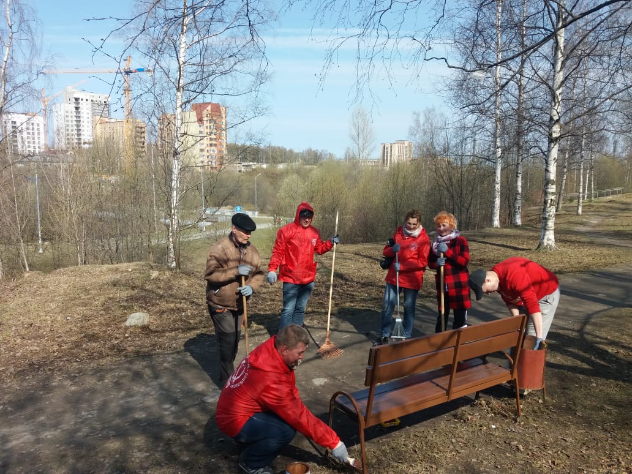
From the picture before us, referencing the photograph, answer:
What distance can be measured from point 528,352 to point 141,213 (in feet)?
67.3

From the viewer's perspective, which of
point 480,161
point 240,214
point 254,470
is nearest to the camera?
point 254,470

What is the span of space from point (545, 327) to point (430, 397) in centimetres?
169

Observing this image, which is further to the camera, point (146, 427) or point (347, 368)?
point (347, 368)

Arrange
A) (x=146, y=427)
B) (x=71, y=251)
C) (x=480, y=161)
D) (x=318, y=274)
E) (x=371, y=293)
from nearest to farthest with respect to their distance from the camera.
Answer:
(x=146, y=427) < (x=371, y=293) < (x=318, y=274) < (x=71, y=251) < (x=480, y=161)

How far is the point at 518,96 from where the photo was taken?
520 inches

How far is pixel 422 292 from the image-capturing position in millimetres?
8875

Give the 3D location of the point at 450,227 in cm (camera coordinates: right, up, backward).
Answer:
(150, 11, -518)

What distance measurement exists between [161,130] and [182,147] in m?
0.63

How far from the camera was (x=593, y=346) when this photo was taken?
5.70 m

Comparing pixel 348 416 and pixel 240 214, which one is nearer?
pixel 348 416

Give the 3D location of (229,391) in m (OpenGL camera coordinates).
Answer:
(-0.59, -1.06, -3.18)

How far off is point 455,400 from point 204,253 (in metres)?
17.6

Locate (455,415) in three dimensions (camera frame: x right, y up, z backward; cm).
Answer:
(121, -155, -404)

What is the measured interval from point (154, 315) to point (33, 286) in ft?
13.1

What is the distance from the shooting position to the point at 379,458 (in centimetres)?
336

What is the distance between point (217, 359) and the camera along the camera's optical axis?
5547 mm

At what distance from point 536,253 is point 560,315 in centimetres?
607

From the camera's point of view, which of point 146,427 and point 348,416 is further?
point 146,427

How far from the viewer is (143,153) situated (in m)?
15.4

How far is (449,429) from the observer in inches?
149

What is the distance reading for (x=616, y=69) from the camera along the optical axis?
5164mm

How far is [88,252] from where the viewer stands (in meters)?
20.7
